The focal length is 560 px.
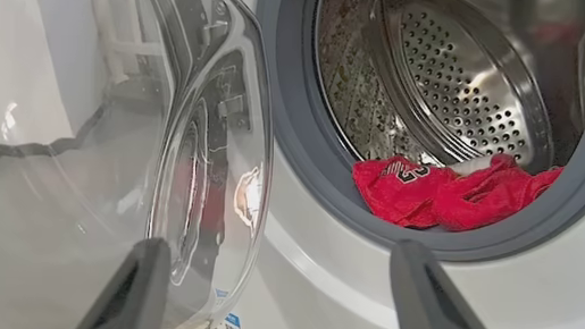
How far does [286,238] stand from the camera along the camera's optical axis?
0.62 meters

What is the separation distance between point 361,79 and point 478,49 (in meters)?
0.17

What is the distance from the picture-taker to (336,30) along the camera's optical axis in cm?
80.9

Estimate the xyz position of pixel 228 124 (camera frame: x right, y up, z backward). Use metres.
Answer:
(-0.048, 0.029, -0.413)

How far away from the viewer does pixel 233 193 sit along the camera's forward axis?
0.42m

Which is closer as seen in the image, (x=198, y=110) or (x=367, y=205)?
(x=198, y=110)

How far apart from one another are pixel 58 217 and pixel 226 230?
0.14 metres

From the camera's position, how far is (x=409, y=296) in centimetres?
9.2

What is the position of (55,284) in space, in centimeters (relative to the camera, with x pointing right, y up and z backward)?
(-13.2, -6.6, -29.8)

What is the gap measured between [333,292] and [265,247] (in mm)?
94

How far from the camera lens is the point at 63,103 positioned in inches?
11.61

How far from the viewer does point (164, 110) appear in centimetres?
35.7

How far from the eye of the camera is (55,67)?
0.29 meters

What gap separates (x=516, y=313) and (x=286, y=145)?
0.27 meters

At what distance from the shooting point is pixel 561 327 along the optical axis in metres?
0.44

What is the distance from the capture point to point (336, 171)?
59.1cm

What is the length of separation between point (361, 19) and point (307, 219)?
384 millimetres

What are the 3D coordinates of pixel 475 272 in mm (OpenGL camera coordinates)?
(158, -95, -487)

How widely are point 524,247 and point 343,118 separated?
39.0 cm
